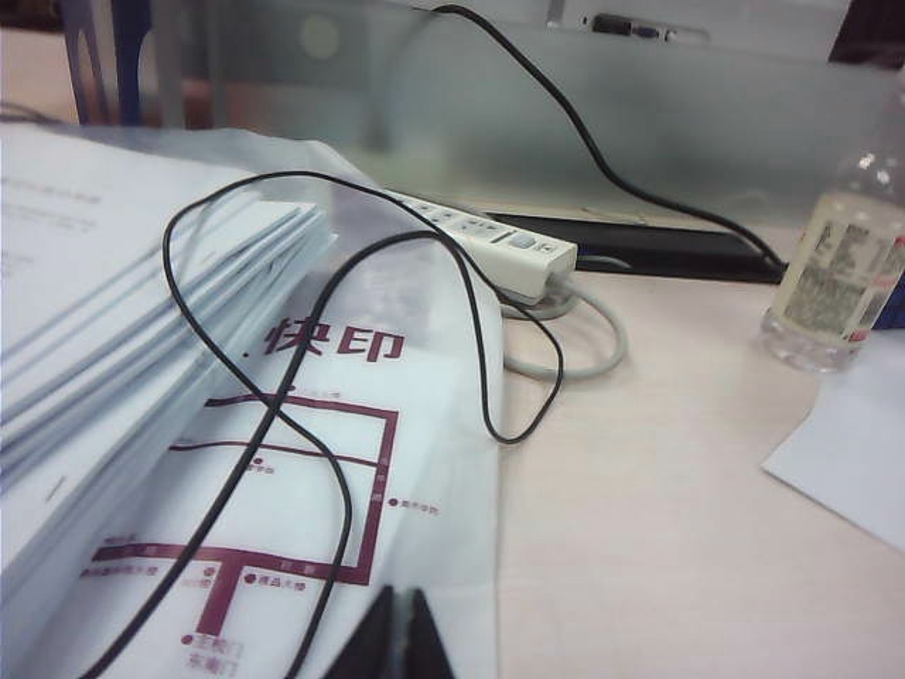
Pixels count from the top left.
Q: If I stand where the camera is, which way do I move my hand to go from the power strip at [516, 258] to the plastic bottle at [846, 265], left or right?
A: right
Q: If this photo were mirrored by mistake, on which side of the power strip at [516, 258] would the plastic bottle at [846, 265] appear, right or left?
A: left
